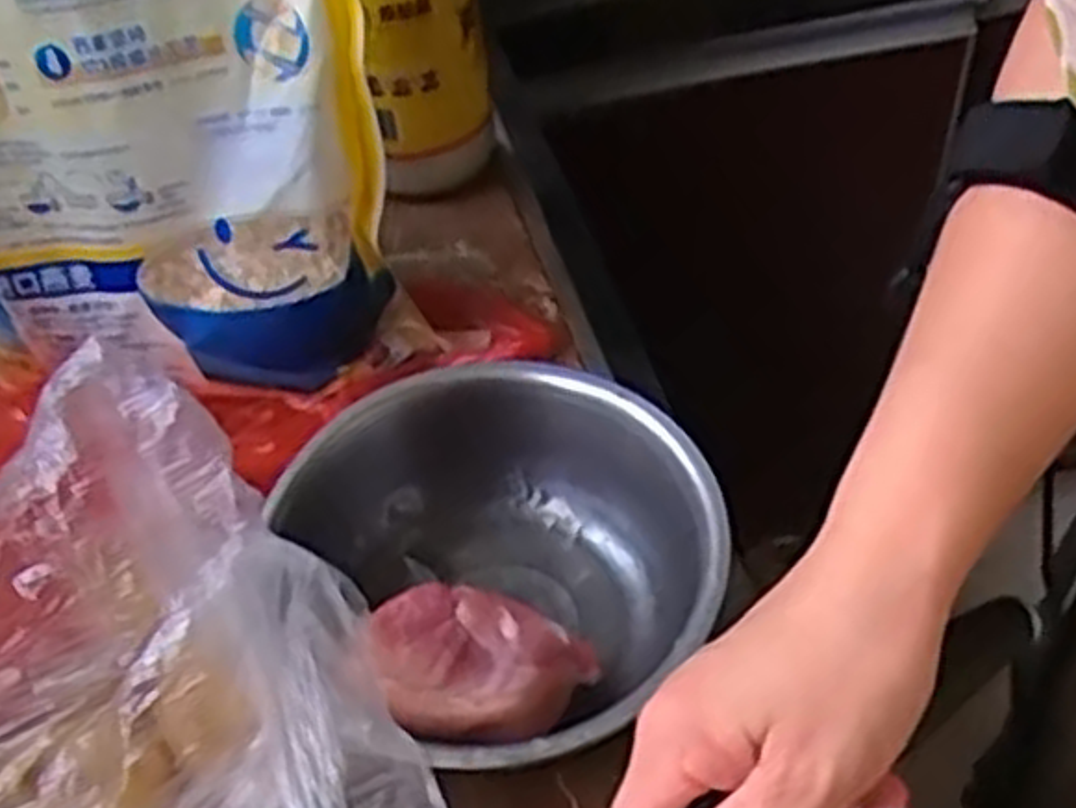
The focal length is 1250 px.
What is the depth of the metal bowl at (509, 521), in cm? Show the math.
Opposite edges: (396, 381), (628, 727)
Real span ~ 16.7 cm
Span in the image = sqrt((628 - 396)**2 + (727 - 381)**2) = 417 px
Distance from the camera = focal length * real span / span in the image = 1250 * 16.7 / 417 = 50.1 cm
